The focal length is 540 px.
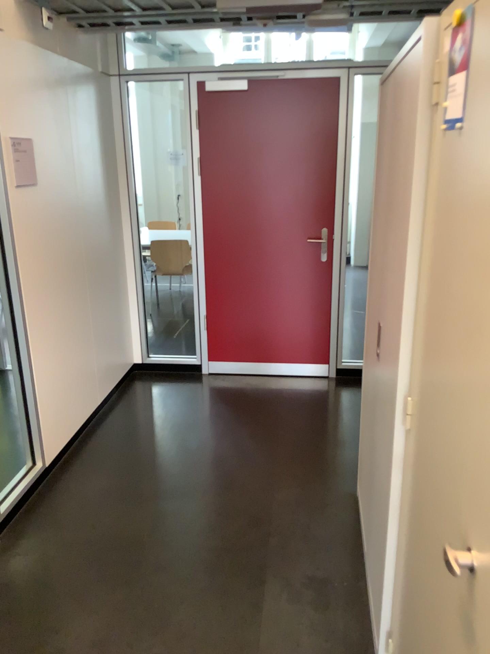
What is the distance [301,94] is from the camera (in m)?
3.59

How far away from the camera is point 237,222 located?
152 inches

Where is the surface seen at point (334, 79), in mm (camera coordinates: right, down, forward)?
(593, -1577, 3543)

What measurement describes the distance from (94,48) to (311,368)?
2615 millimetres

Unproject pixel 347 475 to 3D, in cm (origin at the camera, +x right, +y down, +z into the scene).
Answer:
(54, 81, 282)

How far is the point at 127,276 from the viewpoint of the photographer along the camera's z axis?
13.2 feet

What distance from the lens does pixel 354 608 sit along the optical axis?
6.53ft

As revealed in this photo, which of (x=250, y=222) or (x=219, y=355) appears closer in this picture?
(x=250, y=222)

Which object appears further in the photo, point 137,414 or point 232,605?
point 137,414

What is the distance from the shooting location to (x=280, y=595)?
2.06 metres

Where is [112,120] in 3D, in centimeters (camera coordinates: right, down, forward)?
(-87, -132, 356)

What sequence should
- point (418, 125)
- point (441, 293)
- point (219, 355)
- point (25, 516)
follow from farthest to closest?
1. point (219, 355)
2. point (25, 516)
3. point (418, 125)
4. point (441, 293)

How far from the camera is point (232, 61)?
3447mm

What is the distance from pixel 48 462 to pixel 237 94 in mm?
2578

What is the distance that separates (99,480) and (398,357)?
194 centimetres

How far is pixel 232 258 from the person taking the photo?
12.9 feet

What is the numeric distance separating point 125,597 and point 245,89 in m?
3.05

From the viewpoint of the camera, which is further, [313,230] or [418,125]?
[313,230]

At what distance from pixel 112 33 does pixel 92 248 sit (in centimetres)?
126

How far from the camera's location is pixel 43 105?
2711 mm

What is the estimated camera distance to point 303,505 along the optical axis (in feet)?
8.47

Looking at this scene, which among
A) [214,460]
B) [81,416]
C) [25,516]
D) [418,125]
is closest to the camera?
[418,125]

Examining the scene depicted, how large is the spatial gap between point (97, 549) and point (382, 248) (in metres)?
1.72
